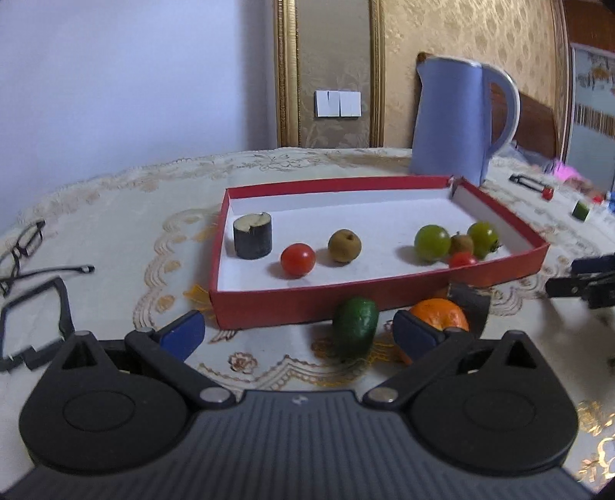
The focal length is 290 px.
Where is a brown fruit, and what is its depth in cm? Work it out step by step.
Pixel: (344, 244)
Edges: (332, 258), (356, 234)
Apparent span = sqrt((356 - 332)^2 + (258 - 234)^2) = 34 px
Physical span: about 2.7 cm
Depth = focal length * physical span / apparent span = 290 * 2.7 / 34 = 23.0 cm
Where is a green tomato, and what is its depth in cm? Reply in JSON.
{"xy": [432, 240], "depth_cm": 23.1}
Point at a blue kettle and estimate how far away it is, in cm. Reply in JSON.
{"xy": [451, 143], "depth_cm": 41.1}
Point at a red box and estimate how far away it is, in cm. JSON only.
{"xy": [250, 294], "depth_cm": 16.6}
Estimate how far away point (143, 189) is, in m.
0.43
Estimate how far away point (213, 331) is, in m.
0.18
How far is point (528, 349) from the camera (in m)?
0.07
